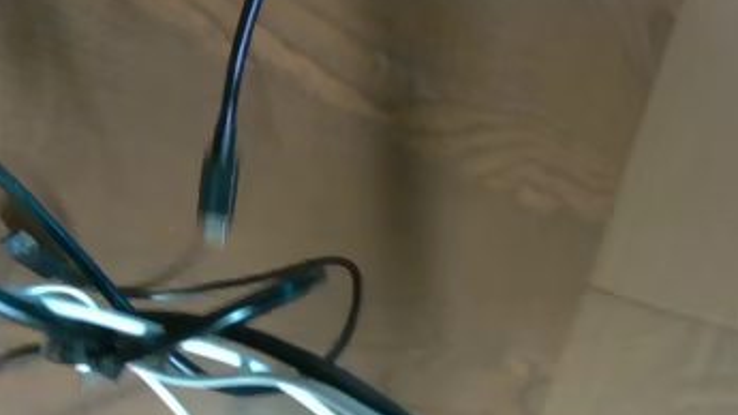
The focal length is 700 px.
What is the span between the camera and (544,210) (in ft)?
2.54

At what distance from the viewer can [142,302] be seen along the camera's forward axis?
38.0 cm

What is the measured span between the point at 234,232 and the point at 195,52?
0.366 feet

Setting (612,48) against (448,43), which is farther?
(612,48)

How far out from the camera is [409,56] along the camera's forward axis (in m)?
0.52

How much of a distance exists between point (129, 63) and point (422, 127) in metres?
0.27

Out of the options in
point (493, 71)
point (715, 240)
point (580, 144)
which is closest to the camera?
point (493, 71)

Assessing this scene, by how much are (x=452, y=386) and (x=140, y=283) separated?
415mm

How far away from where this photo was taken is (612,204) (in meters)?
0.93

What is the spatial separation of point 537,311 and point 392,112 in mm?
402

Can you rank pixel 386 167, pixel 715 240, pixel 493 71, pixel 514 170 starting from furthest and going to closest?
1. pixel 715 240
2. pixel 514 170
3. pixel 493 71
4. pixel 386 167

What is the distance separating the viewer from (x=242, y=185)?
16.55 inches

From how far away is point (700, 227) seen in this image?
2.868 ft

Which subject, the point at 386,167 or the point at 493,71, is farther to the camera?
the point at 493,71

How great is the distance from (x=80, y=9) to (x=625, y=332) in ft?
2.53

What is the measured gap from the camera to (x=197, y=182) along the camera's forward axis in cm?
39.1

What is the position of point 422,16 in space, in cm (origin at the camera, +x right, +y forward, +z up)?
(3.6, 52.5, 13.7)

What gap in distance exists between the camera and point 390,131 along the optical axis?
1.721 ft

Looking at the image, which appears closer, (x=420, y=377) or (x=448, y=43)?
(x=448, y=43)

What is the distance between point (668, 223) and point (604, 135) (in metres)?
0.15

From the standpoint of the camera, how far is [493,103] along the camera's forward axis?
63.3cm

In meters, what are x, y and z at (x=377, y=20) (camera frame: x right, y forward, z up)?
(0.003, 0.485, 0.125)

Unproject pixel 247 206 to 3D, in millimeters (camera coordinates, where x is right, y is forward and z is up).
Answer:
(-77, 428, 0)
